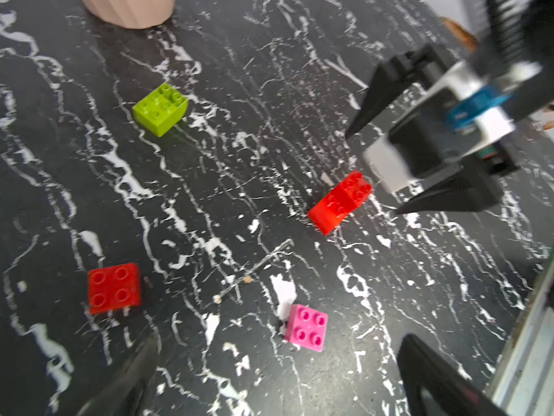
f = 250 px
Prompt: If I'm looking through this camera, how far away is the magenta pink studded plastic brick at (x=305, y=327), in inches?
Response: 9.1 inches, roughly.

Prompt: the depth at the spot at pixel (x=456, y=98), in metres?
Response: I'd estimate 0.154 metres.

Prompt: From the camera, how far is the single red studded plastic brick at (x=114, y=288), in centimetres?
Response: Around 20.2 centimetres.

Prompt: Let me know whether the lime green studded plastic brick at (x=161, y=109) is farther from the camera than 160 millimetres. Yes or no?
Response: Yes

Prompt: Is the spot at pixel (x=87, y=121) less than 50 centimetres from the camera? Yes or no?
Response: Yes

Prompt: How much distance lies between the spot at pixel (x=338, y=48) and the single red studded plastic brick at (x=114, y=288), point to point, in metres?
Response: About 0.444 metres apart.

